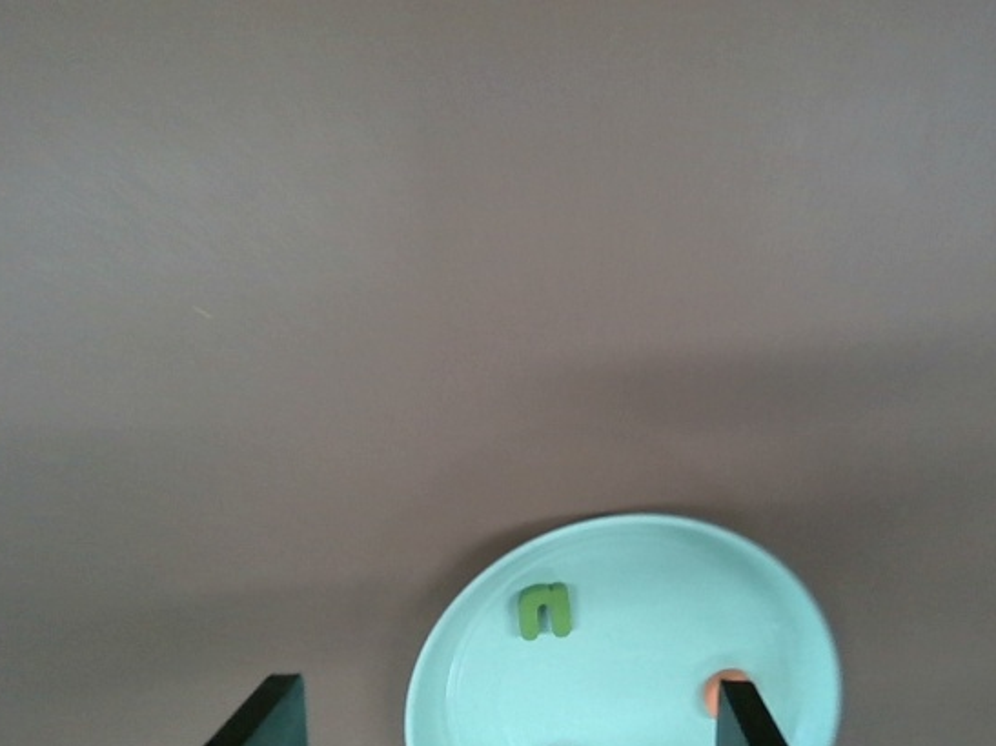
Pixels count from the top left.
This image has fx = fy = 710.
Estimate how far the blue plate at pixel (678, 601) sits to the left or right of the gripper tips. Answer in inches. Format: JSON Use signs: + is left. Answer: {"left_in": -2.6}
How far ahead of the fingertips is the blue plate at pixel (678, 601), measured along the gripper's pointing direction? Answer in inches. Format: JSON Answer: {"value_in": 6.4}
